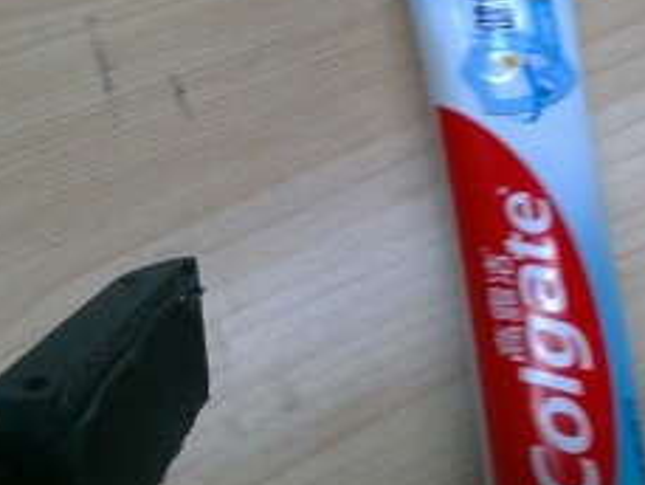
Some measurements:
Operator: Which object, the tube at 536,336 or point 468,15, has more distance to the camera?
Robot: point 468,15
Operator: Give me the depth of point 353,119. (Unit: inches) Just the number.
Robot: 7.4
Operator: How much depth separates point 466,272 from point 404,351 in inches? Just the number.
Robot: 0.9
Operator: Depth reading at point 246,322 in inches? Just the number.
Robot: 7.0
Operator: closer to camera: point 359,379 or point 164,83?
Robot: point 359,379
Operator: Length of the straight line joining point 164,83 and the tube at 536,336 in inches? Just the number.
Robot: 5.5
